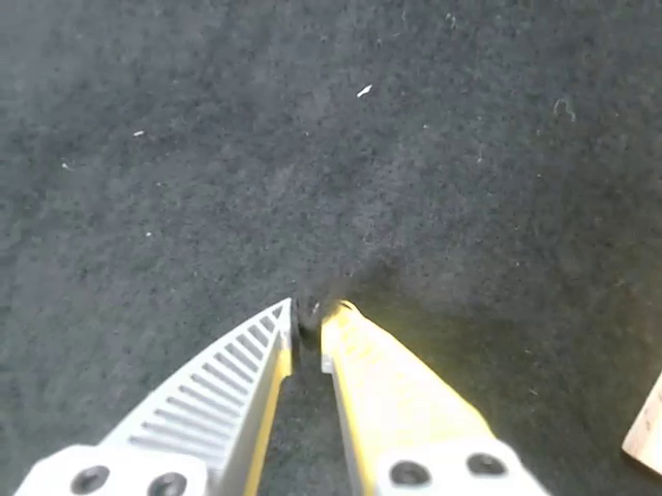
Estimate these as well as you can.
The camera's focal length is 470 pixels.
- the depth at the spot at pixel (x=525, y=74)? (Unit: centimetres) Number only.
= 14.3
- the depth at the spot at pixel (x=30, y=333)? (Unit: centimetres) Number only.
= 14.6
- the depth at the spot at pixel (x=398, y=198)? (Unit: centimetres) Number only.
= 14.4
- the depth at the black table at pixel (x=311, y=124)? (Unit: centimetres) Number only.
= 14.4
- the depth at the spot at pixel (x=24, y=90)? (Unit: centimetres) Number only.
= 14.7
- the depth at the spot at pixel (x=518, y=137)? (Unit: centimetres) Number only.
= 14.3
